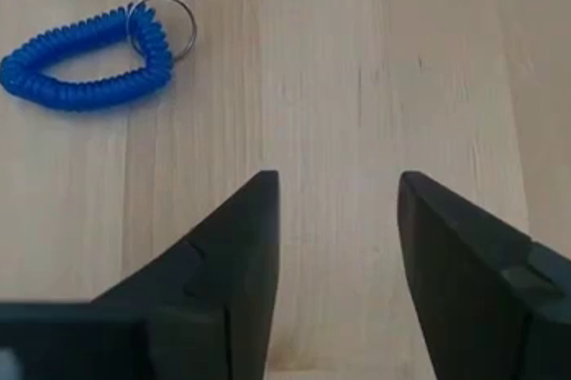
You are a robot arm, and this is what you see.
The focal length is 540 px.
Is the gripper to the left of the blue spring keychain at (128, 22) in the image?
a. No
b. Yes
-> a
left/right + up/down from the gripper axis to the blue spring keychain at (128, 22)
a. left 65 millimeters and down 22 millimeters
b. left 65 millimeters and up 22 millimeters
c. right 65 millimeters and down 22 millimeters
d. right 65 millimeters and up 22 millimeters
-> b
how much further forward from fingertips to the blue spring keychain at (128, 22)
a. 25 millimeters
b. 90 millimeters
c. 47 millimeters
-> b
